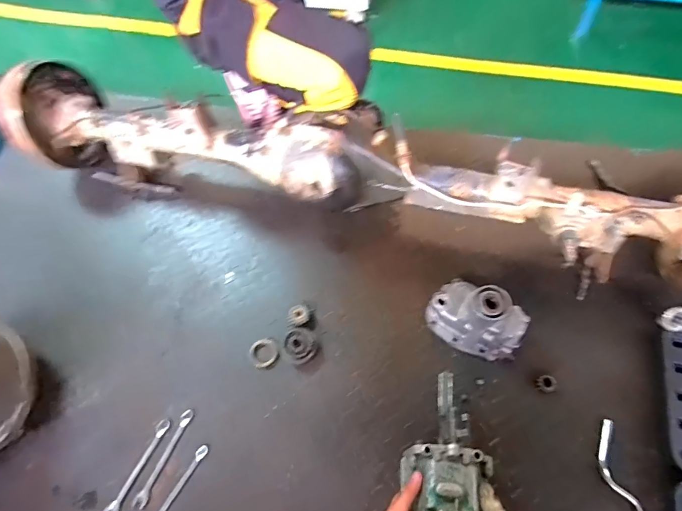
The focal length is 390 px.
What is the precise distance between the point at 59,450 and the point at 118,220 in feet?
1.71

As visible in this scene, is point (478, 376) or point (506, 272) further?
point (506, 272)

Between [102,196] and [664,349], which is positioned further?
[102,196]

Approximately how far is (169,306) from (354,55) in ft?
2.05

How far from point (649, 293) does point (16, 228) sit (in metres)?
1.48

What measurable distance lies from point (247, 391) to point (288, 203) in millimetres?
453

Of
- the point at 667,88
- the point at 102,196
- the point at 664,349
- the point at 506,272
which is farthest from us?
the point at 667,88

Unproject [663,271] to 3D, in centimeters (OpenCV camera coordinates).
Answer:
(70.1, 3.5, 78.5)

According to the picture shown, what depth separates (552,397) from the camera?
711 millimetres

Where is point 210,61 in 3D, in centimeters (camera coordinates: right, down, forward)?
(-25.9, -38.8, 83.6)

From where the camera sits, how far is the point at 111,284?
905 mm

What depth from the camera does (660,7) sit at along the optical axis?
67.40 inches

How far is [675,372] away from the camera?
2.142ft

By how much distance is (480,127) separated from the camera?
227.6cm

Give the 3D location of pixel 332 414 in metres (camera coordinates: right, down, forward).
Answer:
(-0.014, 0.307, 0.721)

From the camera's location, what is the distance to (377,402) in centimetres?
71.5

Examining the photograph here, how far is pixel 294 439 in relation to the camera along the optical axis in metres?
0.71

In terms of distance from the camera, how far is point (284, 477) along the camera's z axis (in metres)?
0.69

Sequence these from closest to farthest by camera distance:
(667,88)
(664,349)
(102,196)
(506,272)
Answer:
1. (664,349)
2. (506,272)
3. (102,196)
4. (667,88)

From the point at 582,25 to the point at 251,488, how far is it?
2.61 metres

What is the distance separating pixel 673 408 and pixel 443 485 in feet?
1.58

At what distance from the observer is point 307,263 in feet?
2.93
